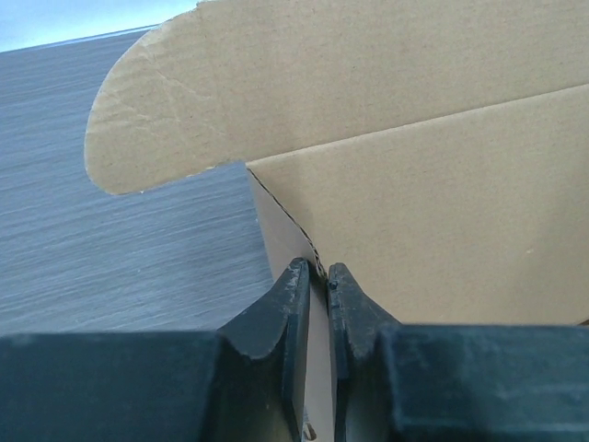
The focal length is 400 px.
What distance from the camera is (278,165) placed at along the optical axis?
0.168 metres

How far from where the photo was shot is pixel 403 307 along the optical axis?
230mm

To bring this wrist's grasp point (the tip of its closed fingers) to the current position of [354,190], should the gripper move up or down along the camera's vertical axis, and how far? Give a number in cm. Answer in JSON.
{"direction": "up", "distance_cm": 3.3}

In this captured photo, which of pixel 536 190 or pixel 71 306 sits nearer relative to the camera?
pixel 536 190

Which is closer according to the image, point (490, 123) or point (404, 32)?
point (404, 32)

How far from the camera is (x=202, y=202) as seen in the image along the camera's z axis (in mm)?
402

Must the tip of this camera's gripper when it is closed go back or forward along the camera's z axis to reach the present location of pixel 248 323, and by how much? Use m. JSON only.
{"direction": "back", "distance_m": 0.061}

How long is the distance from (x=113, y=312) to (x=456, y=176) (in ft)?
1.015

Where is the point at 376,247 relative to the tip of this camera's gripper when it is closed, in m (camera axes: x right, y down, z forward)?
(0.034, -0.005, 0.053)

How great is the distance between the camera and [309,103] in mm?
158

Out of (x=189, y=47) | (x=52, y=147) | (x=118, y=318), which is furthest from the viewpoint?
(x=52, y=147)

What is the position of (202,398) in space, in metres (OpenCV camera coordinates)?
(-0.008, 0.015, 0.033)

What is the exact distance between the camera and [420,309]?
234 millimetres

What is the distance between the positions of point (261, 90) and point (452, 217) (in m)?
0.120

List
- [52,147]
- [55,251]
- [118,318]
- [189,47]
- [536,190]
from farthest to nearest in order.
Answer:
[52,147] > [55,251] > [118,318] > [536,190] > [189,47]

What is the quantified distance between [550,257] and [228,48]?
22.7cm

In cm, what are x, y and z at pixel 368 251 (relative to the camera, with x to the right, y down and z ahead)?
(3.8, 1.6, 20.3)

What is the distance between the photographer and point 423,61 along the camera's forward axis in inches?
6.30

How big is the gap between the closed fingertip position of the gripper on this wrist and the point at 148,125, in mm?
82

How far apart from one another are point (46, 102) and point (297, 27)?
0.423 meters

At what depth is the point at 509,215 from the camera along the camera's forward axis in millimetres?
215

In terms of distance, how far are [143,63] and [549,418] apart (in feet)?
0.488

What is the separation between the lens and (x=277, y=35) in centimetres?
14.4

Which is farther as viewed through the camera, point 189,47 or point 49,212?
point 49,212

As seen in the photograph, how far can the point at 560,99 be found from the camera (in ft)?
0.608

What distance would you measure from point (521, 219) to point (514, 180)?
0.029m

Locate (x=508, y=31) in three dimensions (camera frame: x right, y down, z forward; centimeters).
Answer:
(9.2, -8.1, 16.3)
